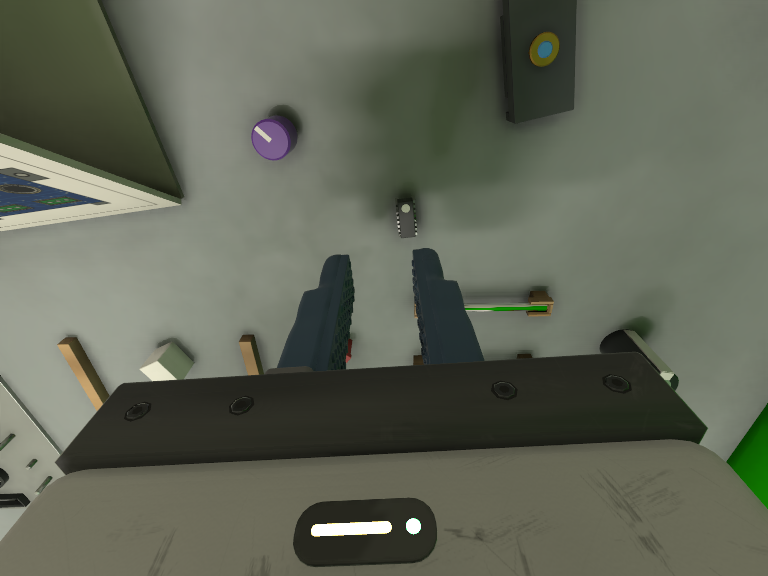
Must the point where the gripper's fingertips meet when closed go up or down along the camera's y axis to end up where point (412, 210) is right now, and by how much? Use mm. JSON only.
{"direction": "up", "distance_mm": 33}

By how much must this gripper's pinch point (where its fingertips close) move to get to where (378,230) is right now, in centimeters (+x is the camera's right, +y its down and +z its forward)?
(-0.2, -2.5, 4.4)

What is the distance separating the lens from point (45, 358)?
0.26 meters

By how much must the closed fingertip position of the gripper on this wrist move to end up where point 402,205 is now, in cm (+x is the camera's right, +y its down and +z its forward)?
(1.0, -3.5, 2.6)

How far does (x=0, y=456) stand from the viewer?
0.31 metres

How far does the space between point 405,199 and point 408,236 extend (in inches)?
0.77

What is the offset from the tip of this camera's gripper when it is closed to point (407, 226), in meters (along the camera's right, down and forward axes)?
(0.013, -0.025, 0.032)

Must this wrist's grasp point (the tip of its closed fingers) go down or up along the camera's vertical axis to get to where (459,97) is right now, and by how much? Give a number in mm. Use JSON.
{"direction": "up", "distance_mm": 82}

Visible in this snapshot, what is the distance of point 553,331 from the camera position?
0.797ft

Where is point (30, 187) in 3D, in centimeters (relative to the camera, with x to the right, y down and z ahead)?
(-14.1, -4.0, 14.7)

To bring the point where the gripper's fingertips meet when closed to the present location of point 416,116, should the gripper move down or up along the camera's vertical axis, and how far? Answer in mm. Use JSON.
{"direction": "up", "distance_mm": 76}

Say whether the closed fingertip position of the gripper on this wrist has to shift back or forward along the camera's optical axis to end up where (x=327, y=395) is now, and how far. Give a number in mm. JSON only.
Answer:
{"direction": "back", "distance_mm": 92}

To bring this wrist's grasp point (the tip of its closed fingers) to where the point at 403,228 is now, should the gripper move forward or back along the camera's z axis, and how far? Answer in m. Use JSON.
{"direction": "forward", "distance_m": 0.032}

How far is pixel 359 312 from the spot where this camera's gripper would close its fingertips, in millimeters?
78

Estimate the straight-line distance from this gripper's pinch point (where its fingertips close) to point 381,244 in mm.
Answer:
52

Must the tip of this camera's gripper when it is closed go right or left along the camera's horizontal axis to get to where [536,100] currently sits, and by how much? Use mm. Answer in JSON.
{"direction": "right", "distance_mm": 68}

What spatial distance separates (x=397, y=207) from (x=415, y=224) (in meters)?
0.01

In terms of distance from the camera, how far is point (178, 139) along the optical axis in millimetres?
185

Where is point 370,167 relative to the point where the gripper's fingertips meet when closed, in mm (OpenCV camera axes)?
(-6, -55, 27)
